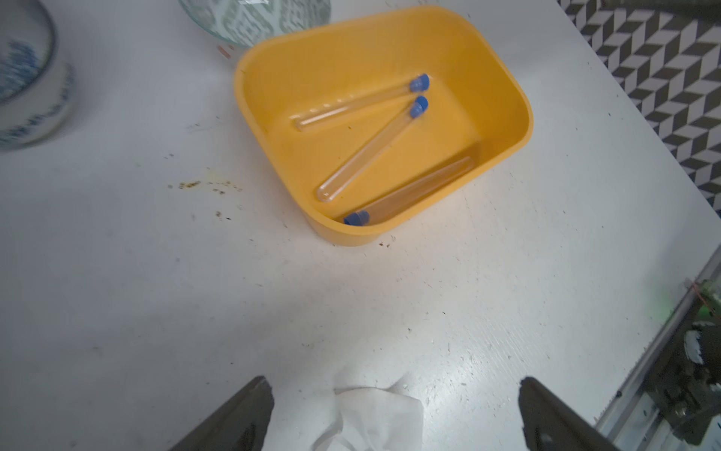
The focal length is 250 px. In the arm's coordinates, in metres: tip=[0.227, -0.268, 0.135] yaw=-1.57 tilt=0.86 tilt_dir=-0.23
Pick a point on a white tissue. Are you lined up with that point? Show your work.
White tissue: at (381, 417)
Where the gripper would land, going straight down: (341, 361)
Gap right in the picture ≈ 0.033 m
Gap up in the picture ≈ -0.039 m
Picture right, in the arm's axes = (cos(yaw), sin(yaw)) = (cos(-1.57), sin(-1.57)) = (0.001, -1.000)
Picture up, in the arm's axes = (-sin(yaw), cos(yaw)) = (1.000, 0.001)
Move = gap right × picture right + gap up × picture up = 0.033 × (0.001, -1.000) + (-0.039) × (1.000, 0.001) = (-0.039, -0.033) m
Goal = tip + move = (0.227, -0.268) + (-0.039, -0.033) = (0.188, -0.301) m
Distance to move = √((-0.039)² + (-0.033)²) = 0.051 m
Lined up (within 0.02 m)? 0.051 ≥ 0.02, so no
